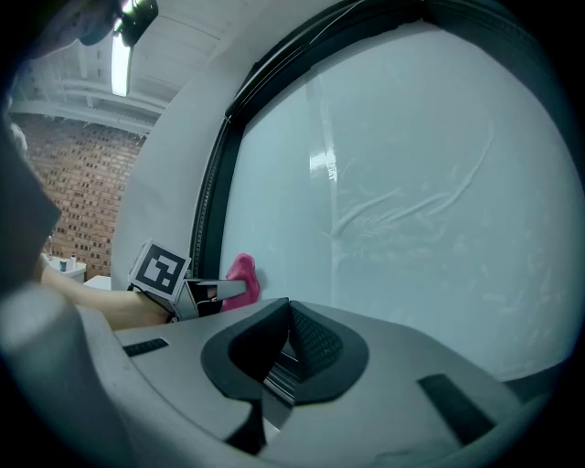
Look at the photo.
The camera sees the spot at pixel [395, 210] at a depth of 13 centimetres.
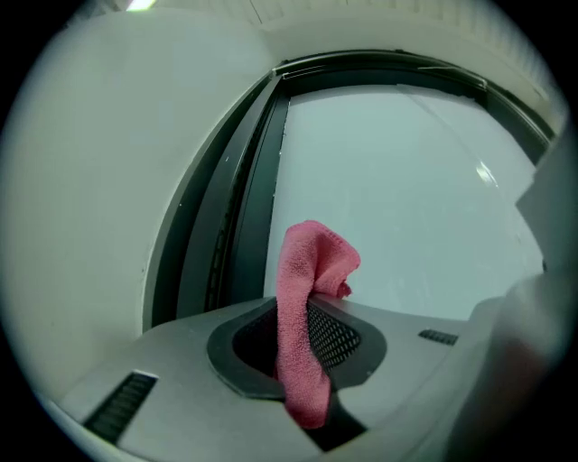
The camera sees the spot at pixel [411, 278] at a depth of 11 centimetres.
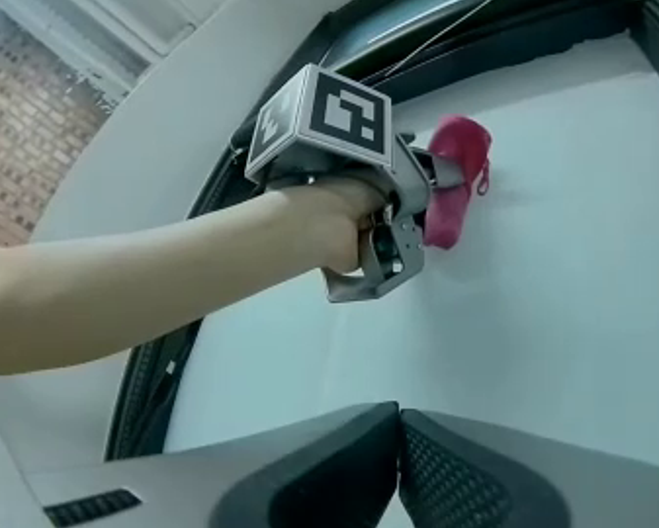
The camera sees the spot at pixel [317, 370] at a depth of 34 centimetres.
